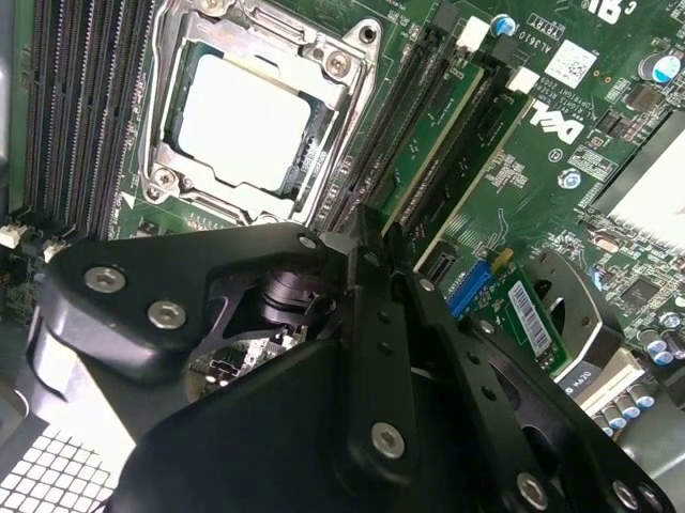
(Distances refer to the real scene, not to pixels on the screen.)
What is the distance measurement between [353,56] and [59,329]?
12.2cm

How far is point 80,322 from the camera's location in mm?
65

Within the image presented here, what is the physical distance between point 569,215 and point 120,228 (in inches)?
7.66

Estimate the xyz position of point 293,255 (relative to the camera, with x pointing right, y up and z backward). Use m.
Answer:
(-0.012, 0.000, -0.106)

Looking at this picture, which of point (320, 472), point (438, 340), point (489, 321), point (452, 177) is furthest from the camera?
point (452, 177)

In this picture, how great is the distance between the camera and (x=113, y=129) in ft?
0.548

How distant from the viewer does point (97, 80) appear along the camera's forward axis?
0.158 meters

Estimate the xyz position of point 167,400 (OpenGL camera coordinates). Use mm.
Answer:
(-28, -24, -68)

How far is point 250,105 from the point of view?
15.2cm

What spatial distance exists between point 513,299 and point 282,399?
4.35 inches

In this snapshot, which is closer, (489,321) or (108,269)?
(108,269)

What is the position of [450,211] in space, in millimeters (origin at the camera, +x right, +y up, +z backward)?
(38, 15, -149)

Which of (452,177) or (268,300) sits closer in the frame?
(268,300)

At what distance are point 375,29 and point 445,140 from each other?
0.150 ft

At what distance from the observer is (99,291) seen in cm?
6.8

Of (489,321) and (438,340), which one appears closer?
(438,340)

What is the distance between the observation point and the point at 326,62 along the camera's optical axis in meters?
0.145

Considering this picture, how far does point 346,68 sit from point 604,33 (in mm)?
85

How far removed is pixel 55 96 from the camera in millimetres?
163

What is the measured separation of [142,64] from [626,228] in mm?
197

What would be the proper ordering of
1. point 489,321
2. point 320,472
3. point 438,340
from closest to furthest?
point 320,472 < point 438,340 < point 489,321

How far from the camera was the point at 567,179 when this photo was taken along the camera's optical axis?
0.529 feet

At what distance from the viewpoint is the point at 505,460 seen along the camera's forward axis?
6.8 centimetres
